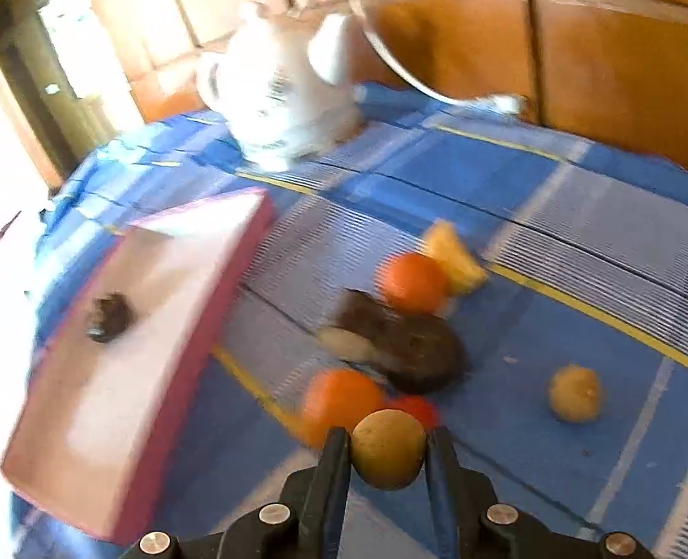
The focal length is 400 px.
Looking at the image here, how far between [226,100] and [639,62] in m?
0.431

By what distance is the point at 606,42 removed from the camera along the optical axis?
0.874ft

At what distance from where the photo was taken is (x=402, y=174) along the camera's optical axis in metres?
0.346

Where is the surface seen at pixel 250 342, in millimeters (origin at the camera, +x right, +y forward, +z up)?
(-62, 253, -40)

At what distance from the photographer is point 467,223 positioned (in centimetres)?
27.9

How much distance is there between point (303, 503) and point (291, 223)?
280mm

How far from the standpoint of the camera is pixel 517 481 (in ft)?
0.486

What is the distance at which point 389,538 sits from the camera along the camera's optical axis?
146 millimetres

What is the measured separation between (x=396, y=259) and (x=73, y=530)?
0.957 feet

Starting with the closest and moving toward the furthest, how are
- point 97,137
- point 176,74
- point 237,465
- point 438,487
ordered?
point 438,487 < point 237,465 < point 176,74 < point 97,137

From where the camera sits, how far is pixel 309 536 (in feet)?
0.219

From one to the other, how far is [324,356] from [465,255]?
10.3 centimetres

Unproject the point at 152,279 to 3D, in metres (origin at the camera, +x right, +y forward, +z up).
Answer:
(-0.186, 0.355, 0.005)

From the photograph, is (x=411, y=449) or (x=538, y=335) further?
(x=538, y=335)

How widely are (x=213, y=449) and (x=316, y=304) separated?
0.374 feet

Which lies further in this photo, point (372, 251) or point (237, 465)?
point (372, 251)

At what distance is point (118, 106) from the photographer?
11.761 ft

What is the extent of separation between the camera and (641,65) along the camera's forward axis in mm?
253

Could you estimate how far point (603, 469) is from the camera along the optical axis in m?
0.137

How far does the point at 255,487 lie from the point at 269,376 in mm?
69

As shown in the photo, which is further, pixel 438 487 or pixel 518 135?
pixel 518 135

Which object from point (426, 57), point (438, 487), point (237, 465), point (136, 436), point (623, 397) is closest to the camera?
point (438, 487)

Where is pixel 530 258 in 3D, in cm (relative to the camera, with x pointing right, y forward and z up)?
(12.1, 23.9, 1.6)
